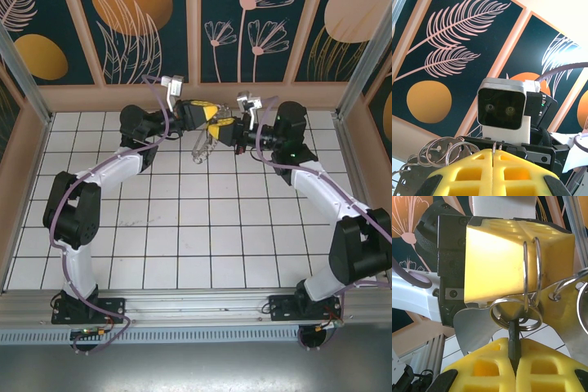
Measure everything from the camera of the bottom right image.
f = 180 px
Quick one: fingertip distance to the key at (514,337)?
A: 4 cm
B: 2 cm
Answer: B
